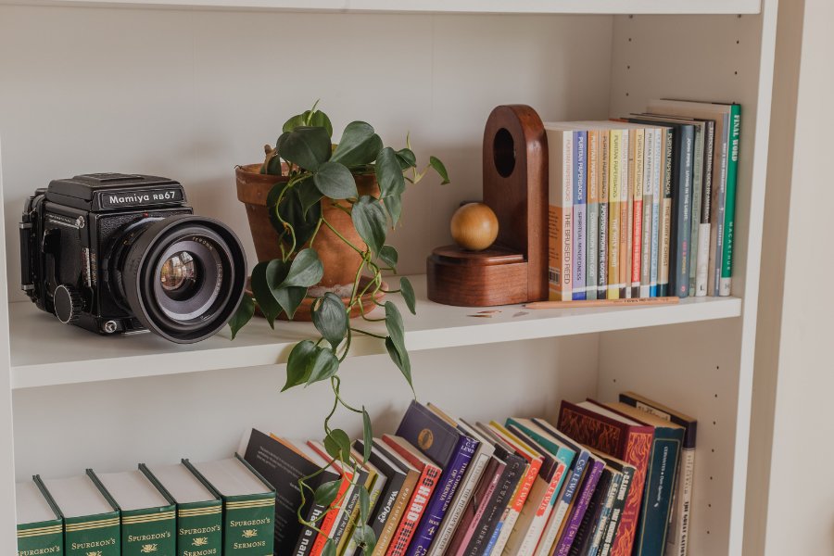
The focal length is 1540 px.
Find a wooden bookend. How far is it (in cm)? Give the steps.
Location: (513, 216)
Edges: (482, 305), (532, 108)
Size in the image = √((532 − 482)² + (305 − 108)²) = 203 px
Physical size ≈ 21.6 cm
Depth = focal length × physical size ÷ size in the image = 1540 × 21.6 ÷ 203 = 163.9 cm
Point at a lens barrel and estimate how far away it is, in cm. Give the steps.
Location: (202, 276)
Edges: (156, 333), (213, 220)
Size in the image = √((213 − 156)² + (333 − 220)²) = 127 px
Physical size ≈ 11.7 cm
Depth = focal length × physical size ÷ size in the image = 1540 × 11.7 ÷ 127 = 141.9 cm
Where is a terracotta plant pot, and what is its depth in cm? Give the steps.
Location: (323, 240)
Edges: (238, 188), (360, 259)
Size in the image = √((360 − 238)² + (259 − 188)²) = 141 px
Physical size ≈ 14.0 cm
Depth = focal length × physical size ÷ size in the image = 1540 × 14.0 ÷ 141 = 152.9 cm
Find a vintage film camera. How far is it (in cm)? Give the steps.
Location: (130, 259)
Edges: (20, 227), (243, 290)
Size in the image = √((243 − 20)² + (290 − 227)²) = 232 px
Physical size ≈ 21.5 cm
Depth = focal length × physical size ÷ size in the image = 1540 × 21.5 ÷ 232 = 142.7 cm
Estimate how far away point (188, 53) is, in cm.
163.4
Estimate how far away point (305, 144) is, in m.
1.436
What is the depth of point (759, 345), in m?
1.728
